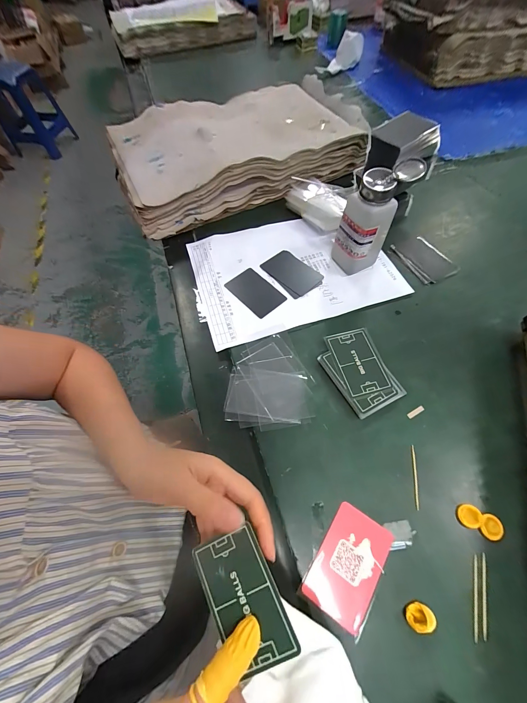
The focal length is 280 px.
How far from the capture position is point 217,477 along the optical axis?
0.23 m

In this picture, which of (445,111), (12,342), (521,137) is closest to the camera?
(12,342)

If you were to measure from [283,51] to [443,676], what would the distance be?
4.768 feet

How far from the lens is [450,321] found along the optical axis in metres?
0.38

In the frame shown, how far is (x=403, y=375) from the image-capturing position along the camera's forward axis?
1.115 feet

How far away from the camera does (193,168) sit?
425 millimetres

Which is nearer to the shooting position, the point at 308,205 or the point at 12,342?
the point at 12,342

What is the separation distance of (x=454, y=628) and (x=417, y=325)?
30.7 cm

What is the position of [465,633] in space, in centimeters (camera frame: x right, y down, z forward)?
(16.7, 23.3, 22.9)

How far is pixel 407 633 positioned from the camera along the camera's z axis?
23.1cm

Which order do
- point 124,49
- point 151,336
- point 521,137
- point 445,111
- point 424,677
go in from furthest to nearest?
point 151,336 → point 124,49 → point 445,111 → point 521,137 → point 424,677

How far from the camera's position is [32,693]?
6.56 inches

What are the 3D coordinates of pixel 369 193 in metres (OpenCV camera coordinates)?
(0.124, -0.185, 0.323)

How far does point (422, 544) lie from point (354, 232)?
13.88 inches

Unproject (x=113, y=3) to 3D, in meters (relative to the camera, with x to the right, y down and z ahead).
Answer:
(-0.485, -1.125, 0.894)

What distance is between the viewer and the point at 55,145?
1.86m

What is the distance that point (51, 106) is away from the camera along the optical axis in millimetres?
1895

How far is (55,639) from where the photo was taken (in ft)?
0.62

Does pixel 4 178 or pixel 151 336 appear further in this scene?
pixel 4 178

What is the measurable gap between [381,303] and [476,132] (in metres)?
0.59

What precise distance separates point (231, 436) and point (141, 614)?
0.17 m

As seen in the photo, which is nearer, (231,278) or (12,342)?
(12,342)
